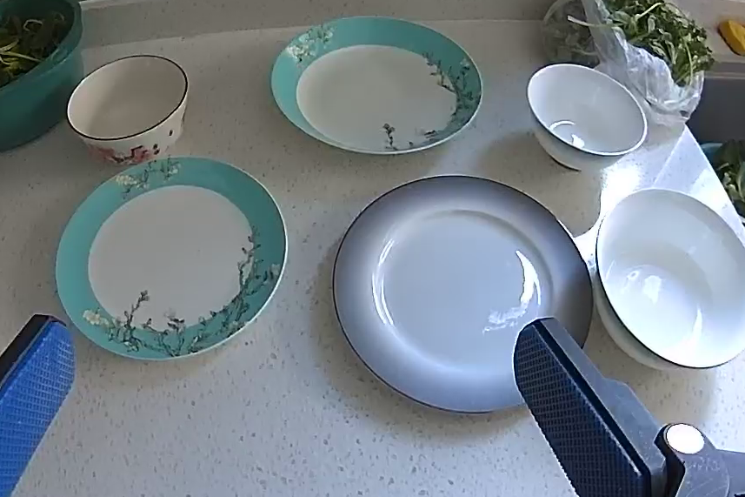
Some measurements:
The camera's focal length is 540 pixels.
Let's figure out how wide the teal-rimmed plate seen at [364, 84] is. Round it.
9 inches, roughly.
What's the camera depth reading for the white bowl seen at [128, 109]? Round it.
That's 23 inches.
